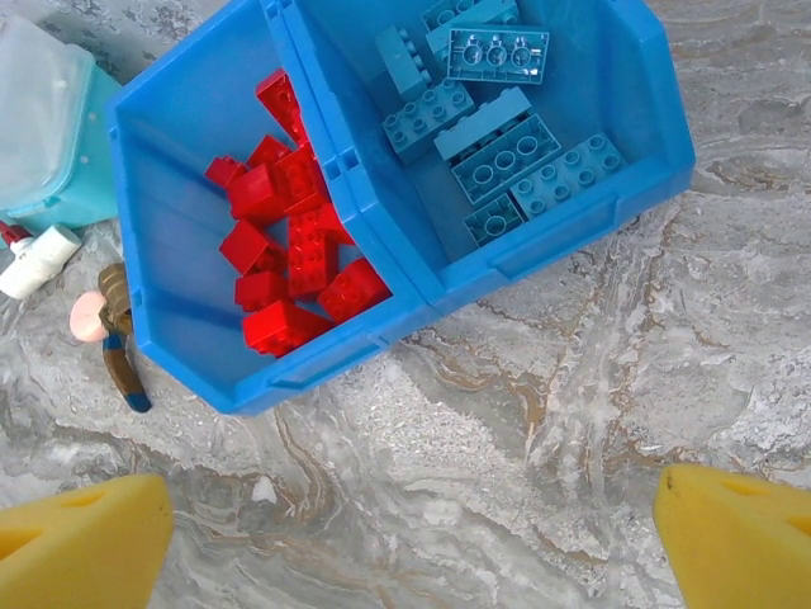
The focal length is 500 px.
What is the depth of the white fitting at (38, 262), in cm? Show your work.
Physical size ≈ 4.6 cm
Edges: (21, 240), (50, 278)
Size in the image = √((50 - 21)² + (278 - 240)²) = 48 px
Distance from the camera = focal length × physical size / size in the image = 500 × 4.6 / 48 = 47.9 cm
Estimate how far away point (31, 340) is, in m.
0.506
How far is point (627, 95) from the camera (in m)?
0.247
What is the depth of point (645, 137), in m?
0.253
